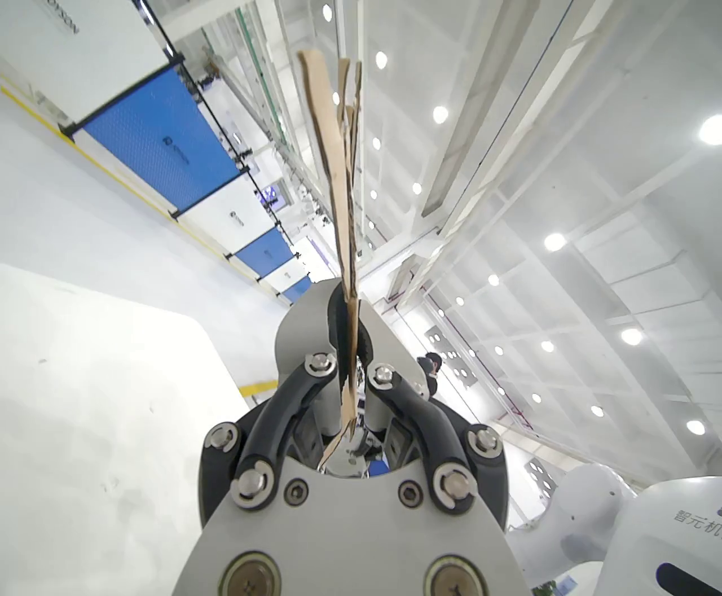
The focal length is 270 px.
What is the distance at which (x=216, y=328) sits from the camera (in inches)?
103.66

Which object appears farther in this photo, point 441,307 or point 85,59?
point 441,307

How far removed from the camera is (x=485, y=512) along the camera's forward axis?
0.187 feet

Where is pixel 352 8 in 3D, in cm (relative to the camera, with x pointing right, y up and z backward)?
(1.4, 399.7, -335.8)

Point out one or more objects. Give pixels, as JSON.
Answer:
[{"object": "carton", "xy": [338, 186]}]

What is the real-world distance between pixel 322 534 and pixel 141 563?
1.223 ft

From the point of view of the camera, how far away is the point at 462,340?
7450mm

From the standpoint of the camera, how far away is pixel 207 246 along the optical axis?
4034mm

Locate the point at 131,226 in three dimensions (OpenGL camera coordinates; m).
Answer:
(-1.929, 0.691, -2.276)

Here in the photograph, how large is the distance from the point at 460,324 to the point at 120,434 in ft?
25.40

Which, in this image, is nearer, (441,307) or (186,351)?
(186,351)

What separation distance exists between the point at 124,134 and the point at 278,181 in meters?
4.22

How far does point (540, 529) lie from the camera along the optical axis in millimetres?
411

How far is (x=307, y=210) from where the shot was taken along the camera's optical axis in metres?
6.75

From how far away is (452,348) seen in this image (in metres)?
7.45

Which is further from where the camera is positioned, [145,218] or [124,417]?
[145,218]

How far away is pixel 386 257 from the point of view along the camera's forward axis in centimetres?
539.7

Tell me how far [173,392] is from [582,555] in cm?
72.4
